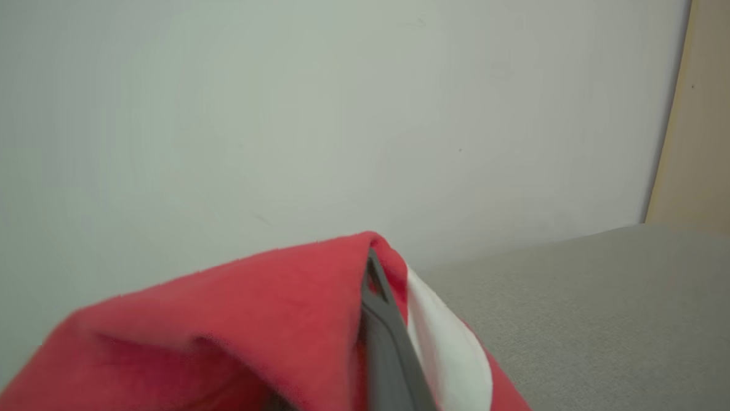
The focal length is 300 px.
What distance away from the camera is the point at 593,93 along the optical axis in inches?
35.18

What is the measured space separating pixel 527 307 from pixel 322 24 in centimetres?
64.3

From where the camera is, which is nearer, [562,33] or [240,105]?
[240,105]

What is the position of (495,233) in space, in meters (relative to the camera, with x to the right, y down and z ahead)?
(0.394, 0.087, 0.910)

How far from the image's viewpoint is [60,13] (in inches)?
19.76

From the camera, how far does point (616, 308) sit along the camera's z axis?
14.27 inches

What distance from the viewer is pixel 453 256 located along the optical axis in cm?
88.1

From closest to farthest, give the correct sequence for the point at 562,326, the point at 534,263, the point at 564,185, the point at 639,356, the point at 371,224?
the point at 639,356 < the point at 562,326 < the point at 534,263 < the point at 371,224 < the point at 564,185

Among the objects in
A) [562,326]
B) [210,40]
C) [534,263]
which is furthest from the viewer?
[210,40]

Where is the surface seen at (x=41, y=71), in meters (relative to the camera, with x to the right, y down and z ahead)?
(-0.578, -0.242, 0.509)

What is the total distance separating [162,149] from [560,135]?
1.021 m

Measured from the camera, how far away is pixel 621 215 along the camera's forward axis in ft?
3.530

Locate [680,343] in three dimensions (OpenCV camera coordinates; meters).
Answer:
(0.341, 0.147, 0.299)

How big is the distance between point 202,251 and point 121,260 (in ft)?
0.541

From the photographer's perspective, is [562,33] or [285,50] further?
[562,33]

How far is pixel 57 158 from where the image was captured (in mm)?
541

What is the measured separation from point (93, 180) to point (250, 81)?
1.210ft

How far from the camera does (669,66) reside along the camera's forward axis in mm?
964

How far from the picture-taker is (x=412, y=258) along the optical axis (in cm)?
83.8

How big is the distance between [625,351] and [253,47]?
0.752 m

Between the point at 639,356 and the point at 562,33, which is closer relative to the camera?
the point at 639,356

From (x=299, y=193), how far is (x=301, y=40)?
1.041 feet

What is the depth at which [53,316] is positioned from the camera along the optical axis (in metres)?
0.581
